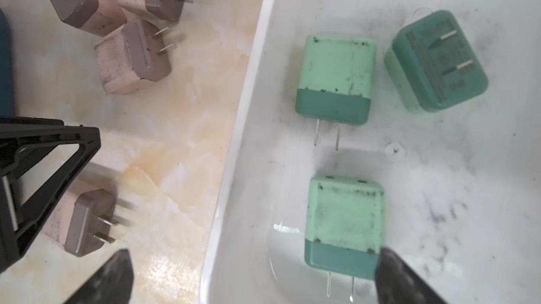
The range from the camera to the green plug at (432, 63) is fourteen centimetres.
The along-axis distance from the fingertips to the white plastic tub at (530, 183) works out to seven centimetres.
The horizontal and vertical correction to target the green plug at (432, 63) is eight centimetres to the right and four centimetres up.
